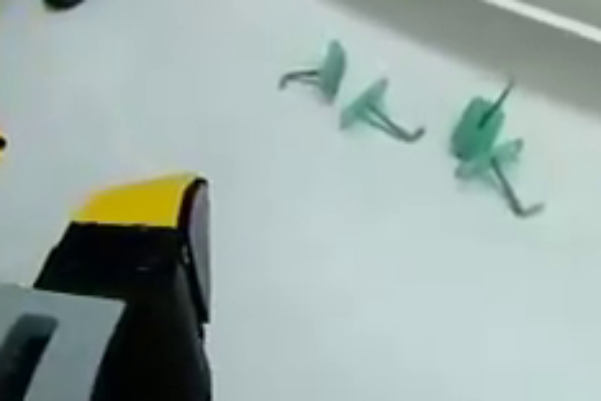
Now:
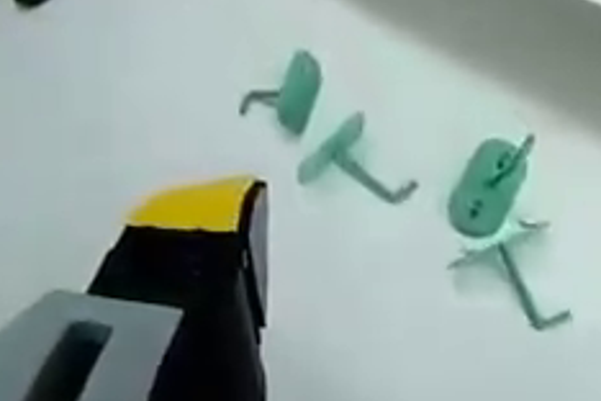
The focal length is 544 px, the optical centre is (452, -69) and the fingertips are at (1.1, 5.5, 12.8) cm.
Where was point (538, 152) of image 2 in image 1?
[515, 110]
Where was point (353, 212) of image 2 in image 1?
[376, 147]
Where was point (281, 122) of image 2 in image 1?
[320, 89]
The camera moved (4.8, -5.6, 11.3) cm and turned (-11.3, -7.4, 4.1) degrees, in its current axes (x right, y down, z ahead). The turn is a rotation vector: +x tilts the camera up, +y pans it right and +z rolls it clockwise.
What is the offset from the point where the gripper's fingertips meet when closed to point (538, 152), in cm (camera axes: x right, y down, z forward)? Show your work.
In image 1: (515, 110)
Lens distortion: large, but it mostly cancels out here
With the camera's turn undone = (515, 110) rotated by (11.3, 7.4, -4.1) degrees = (592, -7)
Parallax in y = -7 − 152 = -159 px
Pixels from centre = -7 − (-69) = 62 px
Depth = (focal length × move down − pixels from centre × move ahead) / parallax = (544 × (-5.6) − 62 × 11.3) / (-159) = (-3046.4 − 700.6) / (-159) = -3747 / (-159) = 23.6 cm
Right of the camera ≈ 4.0 cm
Down from the camera ≈ 10.3 cm
Offset = (right, down, depth) − fingertips = (4.0, 10.3, 23.6) − (1.1, 5.5, 12.8) = (2.9, 4.8, 10.8) cm
Between the fingers? no
